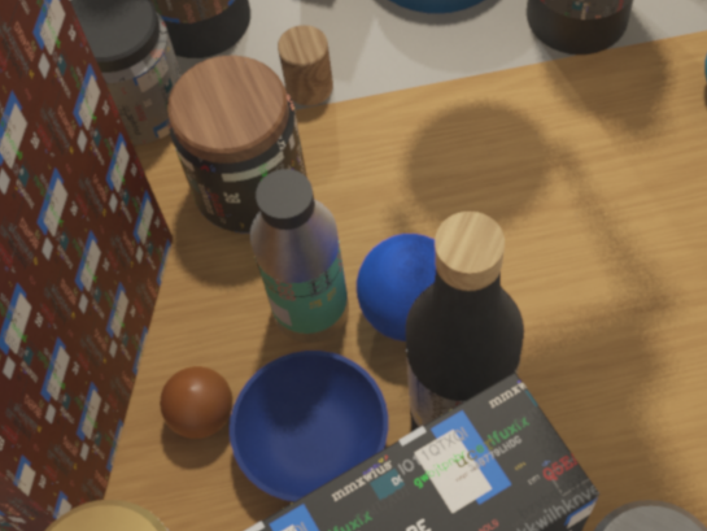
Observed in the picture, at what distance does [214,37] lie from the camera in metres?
0.808

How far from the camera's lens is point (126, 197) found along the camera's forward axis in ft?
2.157

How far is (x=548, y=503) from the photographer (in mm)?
449

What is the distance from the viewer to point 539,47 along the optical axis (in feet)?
2.662

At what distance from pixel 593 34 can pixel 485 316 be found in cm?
34.3

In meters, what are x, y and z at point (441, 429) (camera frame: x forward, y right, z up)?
(0.466, 0.037, -0.068)

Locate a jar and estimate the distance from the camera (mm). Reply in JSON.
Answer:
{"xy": [232, 135], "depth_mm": 672}

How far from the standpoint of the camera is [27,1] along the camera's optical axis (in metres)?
0.503

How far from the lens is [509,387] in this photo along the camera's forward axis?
0.473 meters

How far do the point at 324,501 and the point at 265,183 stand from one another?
0.206 meters

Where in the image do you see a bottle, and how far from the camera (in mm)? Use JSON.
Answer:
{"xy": [462, 321], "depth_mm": 518}

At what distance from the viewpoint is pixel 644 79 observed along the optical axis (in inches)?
31.21

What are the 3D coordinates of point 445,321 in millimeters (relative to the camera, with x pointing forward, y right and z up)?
(525, 43, -26)

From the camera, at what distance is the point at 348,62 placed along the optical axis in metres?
0.815
